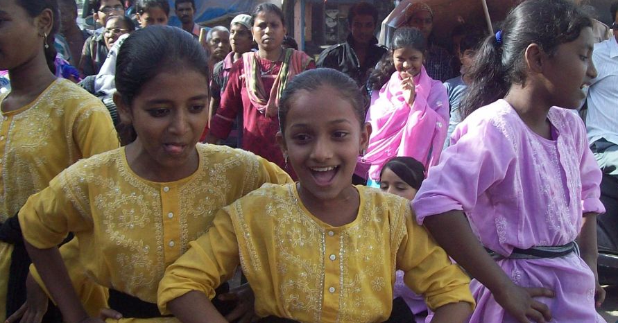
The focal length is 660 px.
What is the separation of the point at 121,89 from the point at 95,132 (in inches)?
14.5

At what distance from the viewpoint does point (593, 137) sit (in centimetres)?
488

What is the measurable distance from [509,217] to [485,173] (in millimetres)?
171

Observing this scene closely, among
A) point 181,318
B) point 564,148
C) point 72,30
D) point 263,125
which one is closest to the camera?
point 181,318

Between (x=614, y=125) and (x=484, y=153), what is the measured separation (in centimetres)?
343

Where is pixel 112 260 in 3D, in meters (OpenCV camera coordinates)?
(-0.55, 0.27, 1.84)

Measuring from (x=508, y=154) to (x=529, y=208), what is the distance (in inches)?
7.2

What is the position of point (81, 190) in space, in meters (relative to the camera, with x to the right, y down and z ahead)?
(-0.64, 0.08, 1.87)

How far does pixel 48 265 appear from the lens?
1.96 m

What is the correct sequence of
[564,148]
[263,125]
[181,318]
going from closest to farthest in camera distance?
[181,318] < [564,148] < [263,125]

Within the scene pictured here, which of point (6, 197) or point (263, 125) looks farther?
point (263, 125)

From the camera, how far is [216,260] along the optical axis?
173 centimetres

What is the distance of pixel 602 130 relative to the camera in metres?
4.87

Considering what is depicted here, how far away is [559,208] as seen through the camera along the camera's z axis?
1.99 metres

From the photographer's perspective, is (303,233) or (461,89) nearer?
(303,233)

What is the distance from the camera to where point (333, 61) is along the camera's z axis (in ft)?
17.2

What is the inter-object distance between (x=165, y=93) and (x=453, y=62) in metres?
4.03

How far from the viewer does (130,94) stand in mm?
1834

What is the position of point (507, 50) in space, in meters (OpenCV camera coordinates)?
(0.63, -0.36, 2.10)

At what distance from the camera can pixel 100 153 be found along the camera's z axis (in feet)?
6.62

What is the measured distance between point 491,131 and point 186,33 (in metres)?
0.94

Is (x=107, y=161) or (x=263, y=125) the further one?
(x=263, y=125)

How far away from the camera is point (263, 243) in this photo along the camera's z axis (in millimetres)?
1748
